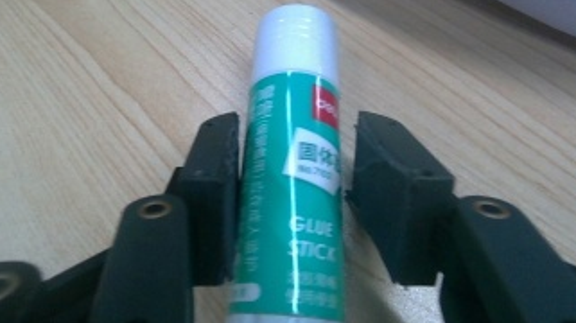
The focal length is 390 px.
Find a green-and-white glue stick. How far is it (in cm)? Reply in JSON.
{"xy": [288, 288], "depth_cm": 6.9}
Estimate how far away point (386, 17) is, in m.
0.143
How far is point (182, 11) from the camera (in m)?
0.151
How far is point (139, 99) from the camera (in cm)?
13.0
